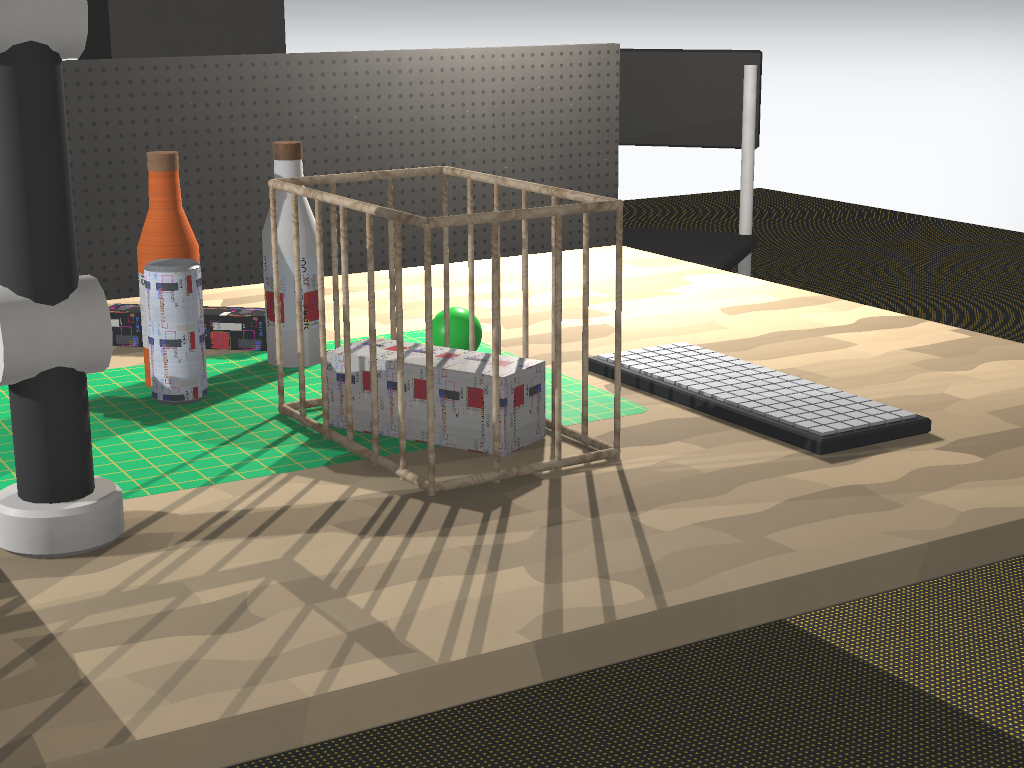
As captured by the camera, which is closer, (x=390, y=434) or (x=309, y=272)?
(x=390, y=434)

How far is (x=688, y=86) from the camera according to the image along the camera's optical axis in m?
3.398

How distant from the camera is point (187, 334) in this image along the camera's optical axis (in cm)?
150.0

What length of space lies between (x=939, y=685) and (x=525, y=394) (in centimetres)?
120.9

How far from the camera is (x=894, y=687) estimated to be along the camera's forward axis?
2.307m

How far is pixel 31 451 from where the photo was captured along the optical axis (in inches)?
43.97

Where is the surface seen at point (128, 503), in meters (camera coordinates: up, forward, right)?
(-0.093, 1.234, -0.299)

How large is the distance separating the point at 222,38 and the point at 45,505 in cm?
291.7

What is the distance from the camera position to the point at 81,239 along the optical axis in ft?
6.554

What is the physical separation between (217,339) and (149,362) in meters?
0.171

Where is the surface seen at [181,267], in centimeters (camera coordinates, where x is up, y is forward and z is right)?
(10.9, 148.5, -31.0)

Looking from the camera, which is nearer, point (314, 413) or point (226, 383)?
point (314, 413)

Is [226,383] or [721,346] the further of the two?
[721,346]

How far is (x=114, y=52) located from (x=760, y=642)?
2.182m

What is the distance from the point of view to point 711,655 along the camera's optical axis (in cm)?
241.8

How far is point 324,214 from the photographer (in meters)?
2.162

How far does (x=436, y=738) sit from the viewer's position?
2.160 metres
